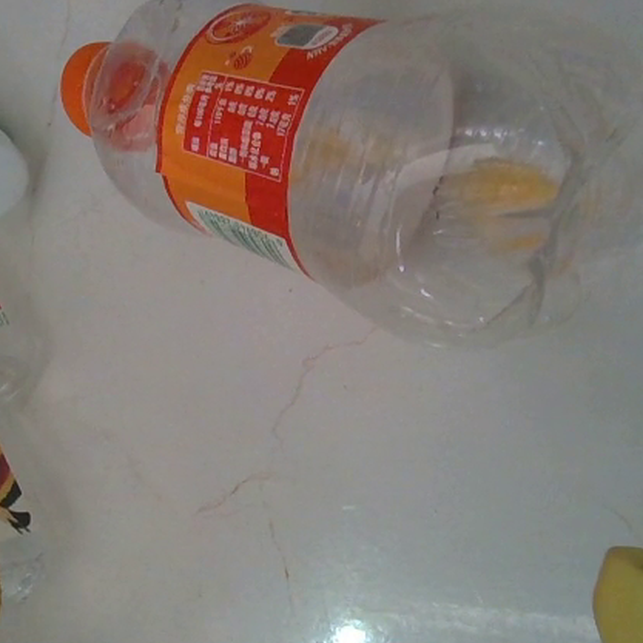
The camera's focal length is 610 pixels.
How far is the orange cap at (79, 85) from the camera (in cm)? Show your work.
Actual size: about 2.2 cm
Opposite edges: (72, 120), (88, 45)
Size in pixels = sqrt((88 - 72)^2 + (120 - 45)^2) = 77 px
Distance from the camera = focal length * actual size / size in pixels = 610 * 2.2 / 77 = 17.4 cm
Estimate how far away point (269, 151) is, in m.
0.115
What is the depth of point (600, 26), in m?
0.128
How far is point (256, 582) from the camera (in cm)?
22.0
